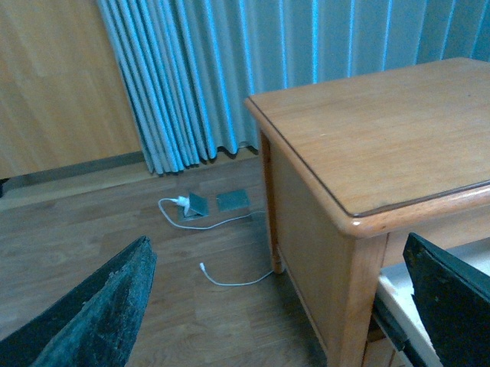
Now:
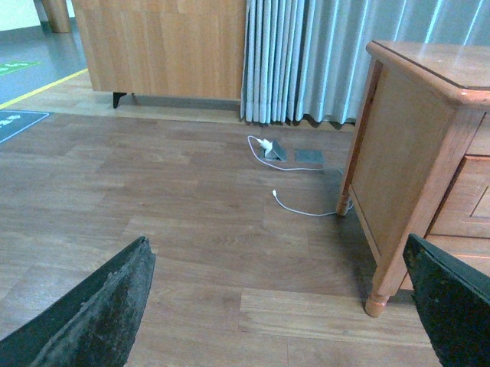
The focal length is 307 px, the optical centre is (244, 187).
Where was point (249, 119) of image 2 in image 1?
[160, 171]
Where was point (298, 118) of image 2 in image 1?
[212, 156]
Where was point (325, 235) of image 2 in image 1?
[267, 307]
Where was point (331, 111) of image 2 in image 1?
[245, 137]
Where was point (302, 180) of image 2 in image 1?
[229, 237]
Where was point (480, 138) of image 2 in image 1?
[393, 250]
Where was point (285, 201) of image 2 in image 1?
[216, 273]
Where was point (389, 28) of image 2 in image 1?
[275, 45]
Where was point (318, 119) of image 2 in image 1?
[233, 151]
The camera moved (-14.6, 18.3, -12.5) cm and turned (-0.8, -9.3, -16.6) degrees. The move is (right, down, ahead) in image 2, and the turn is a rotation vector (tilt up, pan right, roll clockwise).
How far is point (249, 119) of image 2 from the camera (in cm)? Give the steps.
Match in image 1: (160, 171)
Lens distortion: small
With the camera's turn undone = (160, 171) rotated by (0.8, 9.3, 16.6) degrees = (219, 152)
Shift in y = 152 − 119 = 33 px
Pixels from centre = 152 − 187 = -35 px
Depth = (focal length × move down − pixels from centre × move ahead) ÷ shift = (307 × 18.3 − (-35) × (-12.5)) ÷ 33 = (5618.1 − 437.5) ÷ 33 = 5180.6 ÷ 33 = 157.0 cm
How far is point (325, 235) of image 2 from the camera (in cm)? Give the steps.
Match in image 1: (267, 307)
Lens distortion: small
With the camera's turn undone = (267, 307) rotated by (0.8, 9.3, 16.6) degrees = (282, 313)
Shift in y = 313 − 235 = 78 px
Pixels from centre = 313 − 187 = 126 px
Depth = (focal length × move down − pixels from centre × move ahead) ÷ shift = (307 × 18.3 − 126 × (-12.5)) ÷ 78 = (5618.1 − (-1575)) ÷ 78 = 7193.1 ÷ 78 = 92.2 cm
